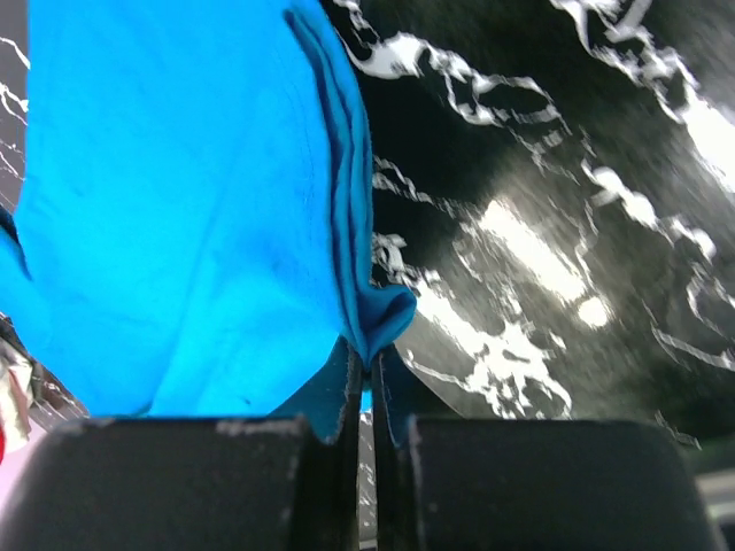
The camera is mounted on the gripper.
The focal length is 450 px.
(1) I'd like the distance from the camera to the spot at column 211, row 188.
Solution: 25.7 cm
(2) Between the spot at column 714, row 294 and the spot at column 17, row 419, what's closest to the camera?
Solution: the spot at column 714, row 294
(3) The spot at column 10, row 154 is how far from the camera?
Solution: 35.2 cm
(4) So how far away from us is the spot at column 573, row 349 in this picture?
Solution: 22.2 cm
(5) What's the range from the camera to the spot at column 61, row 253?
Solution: 35.2 cm
